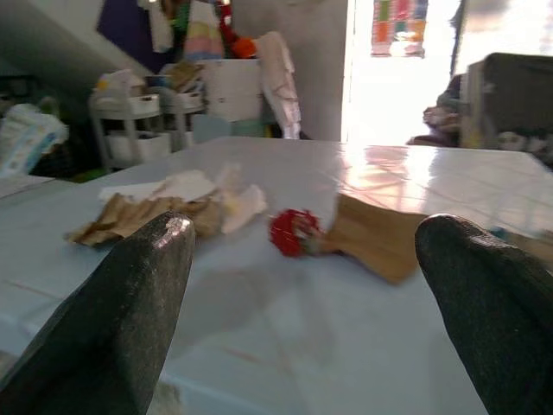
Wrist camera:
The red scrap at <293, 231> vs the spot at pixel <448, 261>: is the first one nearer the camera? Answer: No.
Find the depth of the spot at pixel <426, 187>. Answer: Approx. 56.8 cm.
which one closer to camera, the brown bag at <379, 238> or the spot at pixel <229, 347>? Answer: The spot at pixel <229, 347>.
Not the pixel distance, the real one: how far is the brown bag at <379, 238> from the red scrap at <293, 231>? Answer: Approx. 9.2 cm.
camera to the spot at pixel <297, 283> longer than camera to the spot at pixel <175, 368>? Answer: Yes.
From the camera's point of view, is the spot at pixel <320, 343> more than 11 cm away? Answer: Yes.
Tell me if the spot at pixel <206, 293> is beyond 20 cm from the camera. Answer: Yes.
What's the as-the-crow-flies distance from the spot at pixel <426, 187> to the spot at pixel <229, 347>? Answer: Approx. 45.0 cm.
